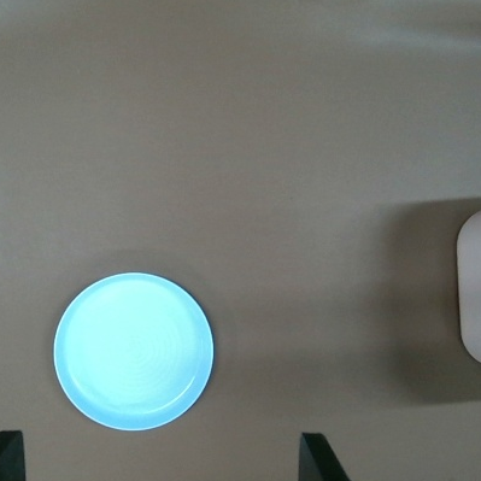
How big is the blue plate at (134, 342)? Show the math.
True span ≈ 18.5 cm
Opposite edges: (54, 351), (212, 351)
Span in pixels = 212 - 54 = 158 px
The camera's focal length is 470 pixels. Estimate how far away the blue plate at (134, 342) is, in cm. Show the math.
Depth = focal length × true span / span in pixels = 470 × 18.5 / 158 = 55.0 cm
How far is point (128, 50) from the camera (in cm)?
55.3
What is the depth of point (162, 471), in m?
0.570
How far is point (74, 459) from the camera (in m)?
0.562
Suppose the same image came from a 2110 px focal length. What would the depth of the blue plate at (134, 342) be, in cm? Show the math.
Depth = focal length × true span / span in pixels = 2110 × 18.5 / 158 = 247.1 cm
